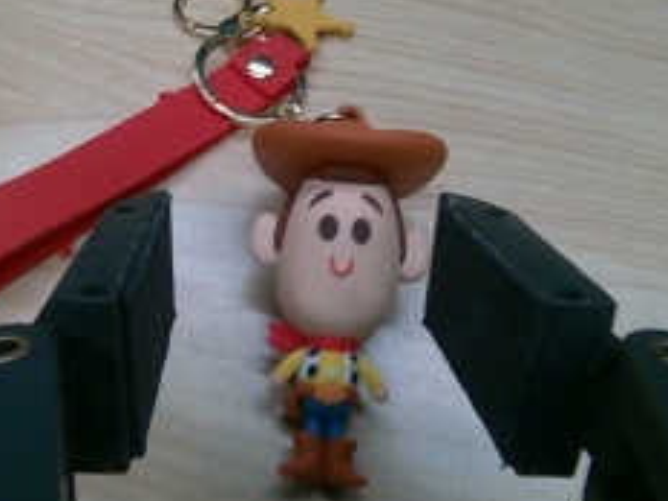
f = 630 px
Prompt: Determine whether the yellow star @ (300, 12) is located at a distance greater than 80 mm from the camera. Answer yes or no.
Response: yes

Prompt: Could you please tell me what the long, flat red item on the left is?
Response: A keychain strap

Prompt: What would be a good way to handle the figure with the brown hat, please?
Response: Grip its head gently from both sides

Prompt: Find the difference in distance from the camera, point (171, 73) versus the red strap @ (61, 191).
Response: around 32 mm

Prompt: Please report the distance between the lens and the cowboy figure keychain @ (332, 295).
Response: around 120 mm

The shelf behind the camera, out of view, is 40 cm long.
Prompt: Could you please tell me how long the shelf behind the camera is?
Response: 40 cm

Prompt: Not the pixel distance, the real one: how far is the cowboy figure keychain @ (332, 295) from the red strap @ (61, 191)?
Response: around 64 mm

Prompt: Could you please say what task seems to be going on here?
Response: The gripper seems to be getting ready to grasp the small figure between its jaws.

